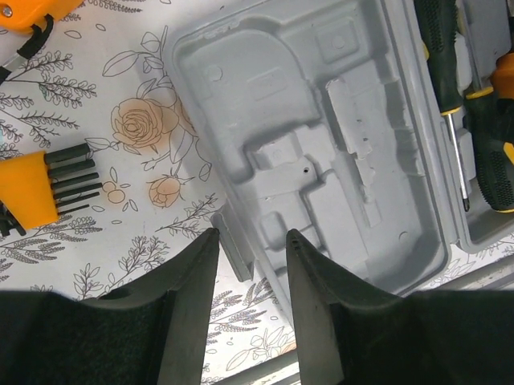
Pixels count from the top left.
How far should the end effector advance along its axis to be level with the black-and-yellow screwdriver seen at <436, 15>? 9.9 cm
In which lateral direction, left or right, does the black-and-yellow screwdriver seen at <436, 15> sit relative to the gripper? right
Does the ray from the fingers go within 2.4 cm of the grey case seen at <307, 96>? no
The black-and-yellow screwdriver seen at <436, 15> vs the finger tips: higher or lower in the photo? higher
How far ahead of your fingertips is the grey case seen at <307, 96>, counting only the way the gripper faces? 7.8 cm
